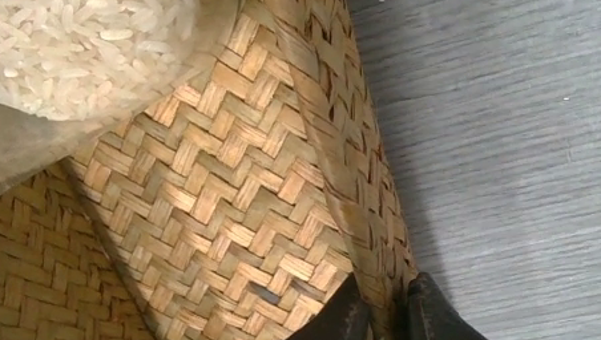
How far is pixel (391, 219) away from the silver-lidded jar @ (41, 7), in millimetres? 88
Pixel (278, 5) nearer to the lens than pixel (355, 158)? yes
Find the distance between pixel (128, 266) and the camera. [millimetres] 200
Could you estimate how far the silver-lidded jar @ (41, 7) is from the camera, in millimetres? 130
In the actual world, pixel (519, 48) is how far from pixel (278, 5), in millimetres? 76
